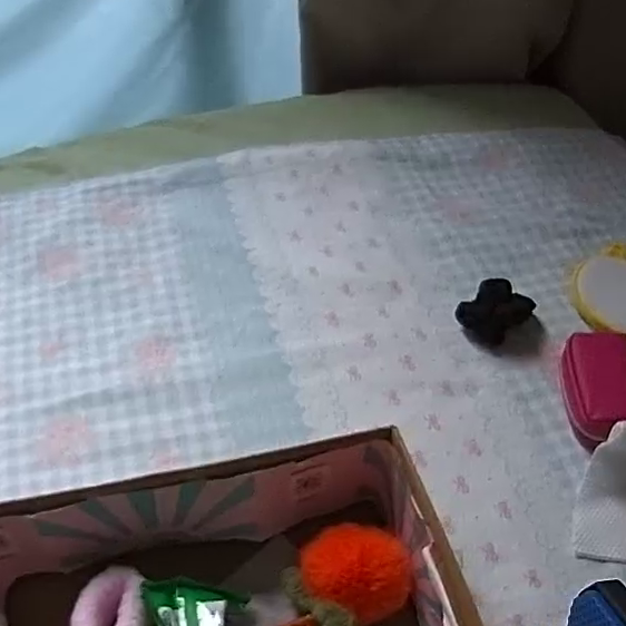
**Rotate the picture 90 degrees clockwise: which edge, bottom or top, is the pink scrunchie now closer to? Answer in JSON.**
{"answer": "top"}

**Which way would a fan aimed from the orange pom-pom at the pink pouch push the air, left or right as seen by the camera? Answer in JSON.**
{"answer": "right"}

**Panning a tight window horizontally from the pink scrunchie toward the orange pom-pom: is that a pan to the left or right? Answer in JSON.**
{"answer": "right"}

**If this image loads line by line from the top down, which of the pink pouch or the orange pom-pom appears on screen first? Answer in JSON.**
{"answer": "the pink pouch"}

**If the photo were mistakenly rotated 180 degrees and then flipped left-to-right, which side of centre would the pink pouch be on, right or left? Answer in JSON.**
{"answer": "right"}

